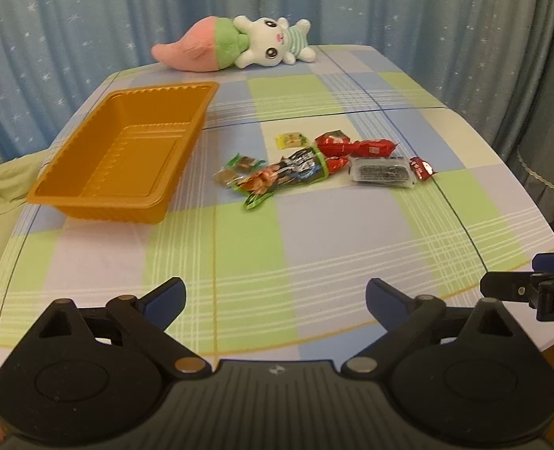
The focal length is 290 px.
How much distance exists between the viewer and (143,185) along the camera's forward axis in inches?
14.48

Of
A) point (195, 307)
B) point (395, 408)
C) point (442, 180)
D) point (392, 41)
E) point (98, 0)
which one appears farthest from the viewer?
point (392, 41)

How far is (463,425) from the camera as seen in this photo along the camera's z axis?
37 millimetres

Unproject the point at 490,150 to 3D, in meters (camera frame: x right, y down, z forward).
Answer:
(0.370, -0.123, 0.396)

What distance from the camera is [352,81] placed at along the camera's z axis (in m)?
0.546

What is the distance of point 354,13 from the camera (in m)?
0.685

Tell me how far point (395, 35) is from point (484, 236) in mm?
861

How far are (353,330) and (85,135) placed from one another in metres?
0.450

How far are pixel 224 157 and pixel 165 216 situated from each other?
0.403 feet

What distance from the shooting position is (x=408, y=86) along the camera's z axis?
54.1 centimetres

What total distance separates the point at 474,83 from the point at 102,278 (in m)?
1.449

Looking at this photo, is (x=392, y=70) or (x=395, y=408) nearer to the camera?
(x=395, y=408)

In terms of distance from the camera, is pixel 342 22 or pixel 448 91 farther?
pixel 448 91

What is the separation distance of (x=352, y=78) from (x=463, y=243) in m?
0.436

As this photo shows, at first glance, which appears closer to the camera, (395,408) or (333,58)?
(395,408)

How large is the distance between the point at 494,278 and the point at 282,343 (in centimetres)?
17.5

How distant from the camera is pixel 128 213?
29.8cm

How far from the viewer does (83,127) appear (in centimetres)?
36.4

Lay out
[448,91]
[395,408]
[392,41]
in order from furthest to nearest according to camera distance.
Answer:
[448,91], [392,41], [395,408]

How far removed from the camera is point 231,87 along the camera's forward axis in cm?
54.3

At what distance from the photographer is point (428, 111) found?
473 millimetres

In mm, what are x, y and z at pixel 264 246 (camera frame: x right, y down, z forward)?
(-13, 22, 303)

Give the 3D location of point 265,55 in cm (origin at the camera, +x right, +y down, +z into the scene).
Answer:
(-2.5, -37.5, 57.1)
